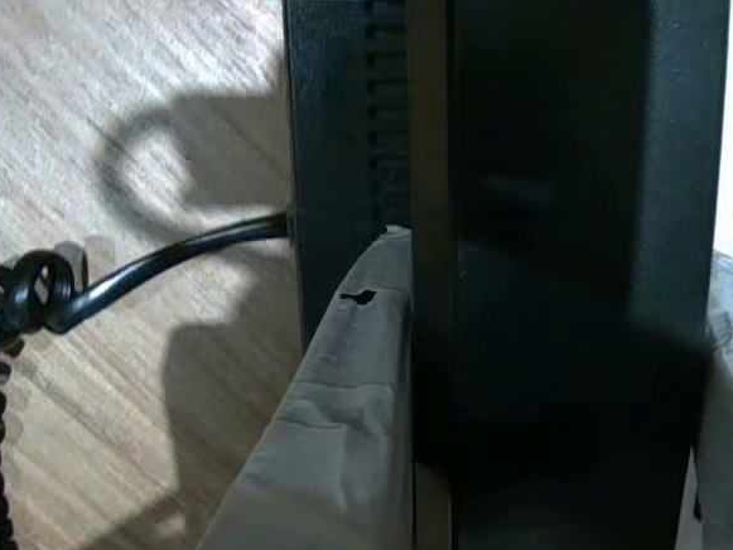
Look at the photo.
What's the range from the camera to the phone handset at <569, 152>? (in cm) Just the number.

10.6

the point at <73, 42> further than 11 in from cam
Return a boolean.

False

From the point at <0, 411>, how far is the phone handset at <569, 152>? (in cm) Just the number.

14.3

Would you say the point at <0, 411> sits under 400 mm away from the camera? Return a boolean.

True

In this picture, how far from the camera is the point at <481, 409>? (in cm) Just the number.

11.5

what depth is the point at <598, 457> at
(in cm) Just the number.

11.7

